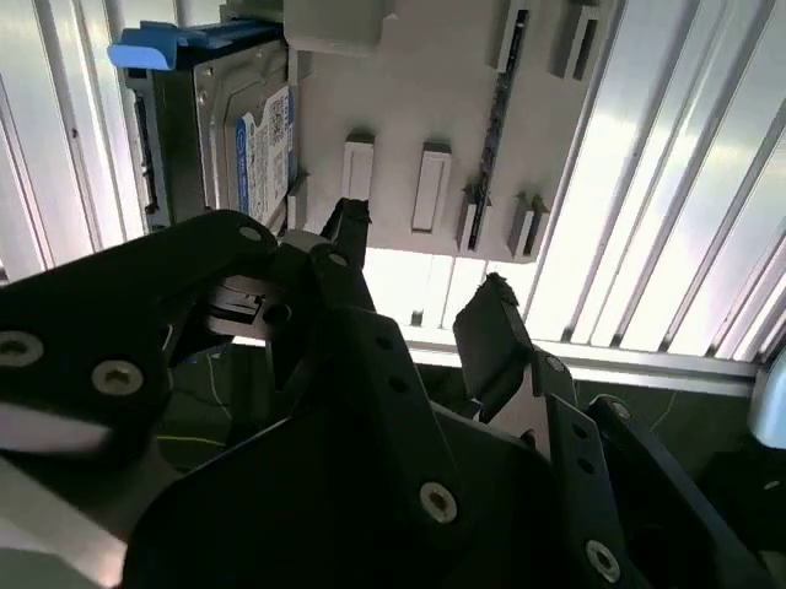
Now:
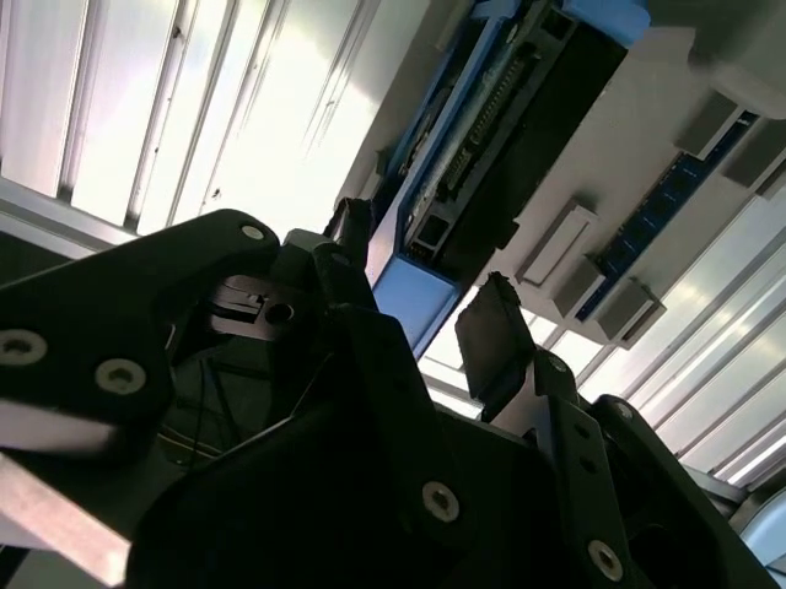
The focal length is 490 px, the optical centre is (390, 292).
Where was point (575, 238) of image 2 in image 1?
[441, 179]
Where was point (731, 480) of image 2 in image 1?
[736, 355]
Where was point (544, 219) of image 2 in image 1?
[408, 172]
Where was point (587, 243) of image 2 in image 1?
[456, 179]
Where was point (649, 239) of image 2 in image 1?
[493, 159]
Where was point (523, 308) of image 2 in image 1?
[434, 254]
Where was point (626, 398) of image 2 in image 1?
[581, 306]
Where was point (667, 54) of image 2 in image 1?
out of view
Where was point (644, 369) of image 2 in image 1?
[583, 274]
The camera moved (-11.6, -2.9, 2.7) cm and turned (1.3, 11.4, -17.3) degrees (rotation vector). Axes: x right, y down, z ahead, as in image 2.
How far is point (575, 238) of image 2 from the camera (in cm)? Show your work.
Same point in image 1: (441, 179)
Lens distortion: small
With the camera's turn undone = (441, 179) rotated by (-1.3, -11.4, 17.3) degrees = (374, 197)
Shift in x = 374 − 575 = -201 px
Pixels from centre = 374 − 390 = -16 px
Depth = (focal length × move right − pixels from centre × move ahead) / shift = (490 × (-11.6) − (-16) × 2.7) / (-201) = (-5684 − (-43.2)) / (-201) = -5640.8 / (-201) = 28.1 cm
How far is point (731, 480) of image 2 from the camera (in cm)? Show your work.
Same point in image 1: (736, 355)
Lens distortion: small
With the camera's turn undone = (736, 355) rotated by (-1.3, -11.4, 17.3) degrees = (578, 436)
Shift in x = 578 − 731 = -153 px
Pixels from centre = 578 − 390 = 188 px
Depth = (focal length × move right − pixels from centre × move ahead) / shift = (490 × (-11.6) − 188 × 2.7) / (-153) = (-5684 − 507.6) / (-153) = -6191.6 / (-153) = 40.5 cm
